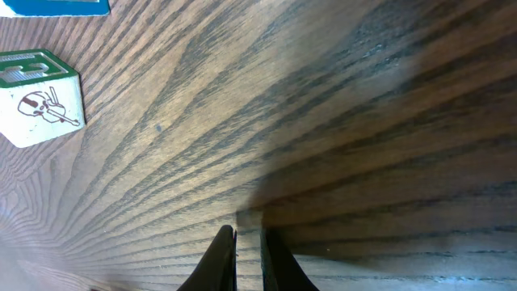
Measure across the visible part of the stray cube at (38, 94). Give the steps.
True size ≈ 4.4 cm
Edge pixels: (35, 49), (43, 141)
Apparent size = √((43 − 35)² + (141 − 49)²) = 92 px
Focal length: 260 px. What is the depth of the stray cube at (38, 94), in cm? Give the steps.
Depth = focal length × true size / apparent size = 260 × 4.4 / 92 = 12.4 cm
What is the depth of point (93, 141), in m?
0.141
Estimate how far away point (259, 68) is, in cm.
7.0
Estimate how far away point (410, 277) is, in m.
0.072
